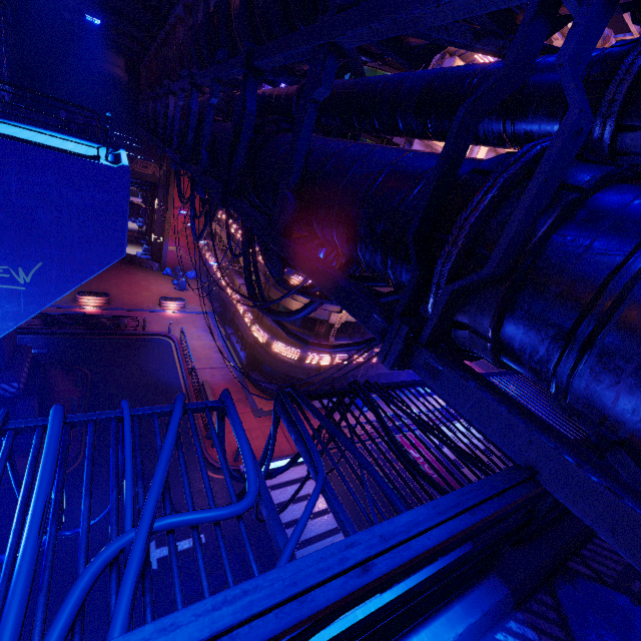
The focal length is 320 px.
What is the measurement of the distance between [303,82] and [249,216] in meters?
2.82

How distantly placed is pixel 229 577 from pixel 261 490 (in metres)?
0.66

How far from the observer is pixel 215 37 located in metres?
7.77

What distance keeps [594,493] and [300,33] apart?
4.81 m

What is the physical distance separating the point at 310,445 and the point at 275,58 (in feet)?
16.1

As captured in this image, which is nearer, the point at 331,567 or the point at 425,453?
the point at 331,567

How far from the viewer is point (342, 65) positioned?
5.55 m

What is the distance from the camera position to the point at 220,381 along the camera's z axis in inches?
911

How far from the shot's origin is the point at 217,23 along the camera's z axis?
7434 mm

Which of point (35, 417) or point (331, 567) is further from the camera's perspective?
point (35, 417)

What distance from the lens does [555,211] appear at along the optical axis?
5.73 feet

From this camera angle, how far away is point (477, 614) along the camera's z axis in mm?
2100

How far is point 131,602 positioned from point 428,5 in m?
4.09

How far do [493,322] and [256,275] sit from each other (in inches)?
252

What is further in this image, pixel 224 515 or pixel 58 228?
pixel 58 228

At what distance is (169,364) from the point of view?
23422 millimetres

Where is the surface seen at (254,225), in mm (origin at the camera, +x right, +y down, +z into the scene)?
(-945, -1364, 4617)

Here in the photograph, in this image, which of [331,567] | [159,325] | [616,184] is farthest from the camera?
[159,325]

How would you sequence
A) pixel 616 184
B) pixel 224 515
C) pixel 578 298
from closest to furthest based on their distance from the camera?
pixel 578 298, pixel 616 184, pixel 224 515

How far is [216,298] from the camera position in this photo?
3231cm

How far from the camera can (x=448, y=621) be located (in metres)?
2.01

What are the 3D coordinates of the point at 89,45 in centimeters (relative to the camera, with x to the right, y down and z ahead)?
(-1957, -2331, 2717)

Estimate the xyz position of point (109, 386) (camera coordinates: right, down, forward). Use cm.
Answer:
(-1307, 407, 1988)
